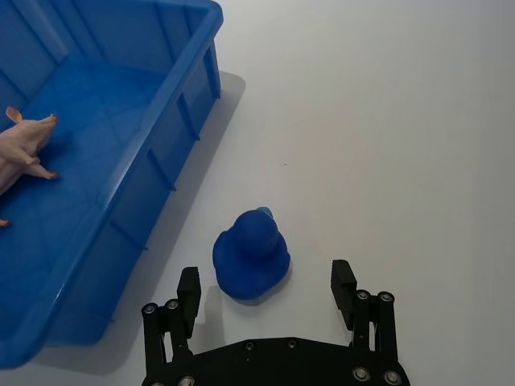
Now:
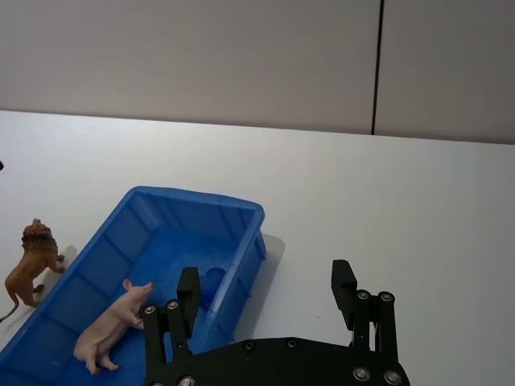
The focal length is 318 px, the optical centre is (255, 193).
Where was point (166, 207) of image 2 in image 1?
[74, 13]
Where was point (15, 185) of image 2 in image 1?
out of view
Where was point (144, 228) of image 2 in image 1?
[43, 51]
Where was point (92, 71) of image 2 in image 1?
out of view
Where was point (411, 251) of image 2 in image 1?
[402, 96]
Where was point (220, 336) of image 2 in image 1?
[155, 176]
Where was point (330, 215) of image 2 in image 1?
[304, 52]
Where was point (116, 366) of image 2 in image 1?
[4, 222]
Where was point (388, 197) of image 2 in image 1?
[377, 37]
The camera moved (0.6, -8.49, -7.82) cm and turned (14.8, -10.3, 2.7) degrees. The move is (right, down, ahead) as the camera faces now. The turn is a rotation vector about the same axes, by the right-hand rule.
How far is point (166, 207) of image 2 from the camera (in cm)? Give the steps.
In image 1: (74, 13)
Lens distortion: small
With the camera's turn undone = (74, 13) rotated by (-14.8, 10.3, -2.7) degrees = (151, 124)
Disparity in y = 124 - 207 = -83 px
Pixels from centre = 124 - 193 = -69 px
Depth = (focal length * move down - pixels from centre * move ahead) / disparity = (318 * (-8.49) - (-69) * (-7.82)) / (-83) = (-2699.82 - 539.58) / (-83) = -3239.4 / (-83) = 39.0 cm
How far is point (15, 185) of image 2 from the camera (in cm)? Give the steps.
In image 1: out of view, so can't triangulate
Depth: about 57.1 cm
